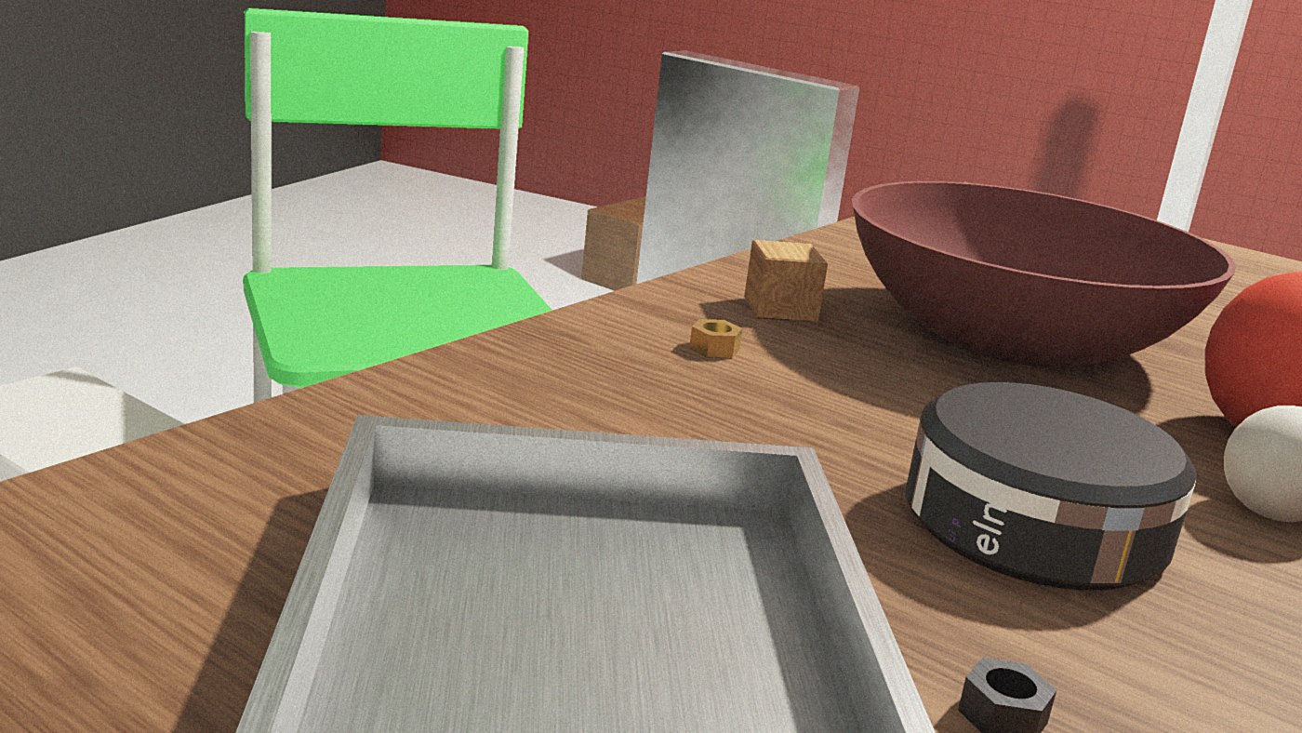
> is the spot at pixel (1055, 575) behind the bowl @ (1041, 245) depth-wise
No
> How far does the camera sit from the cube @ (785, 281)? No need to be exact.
Approx. 22 inches
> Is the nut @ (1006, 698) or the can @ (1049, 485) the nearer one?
The nut
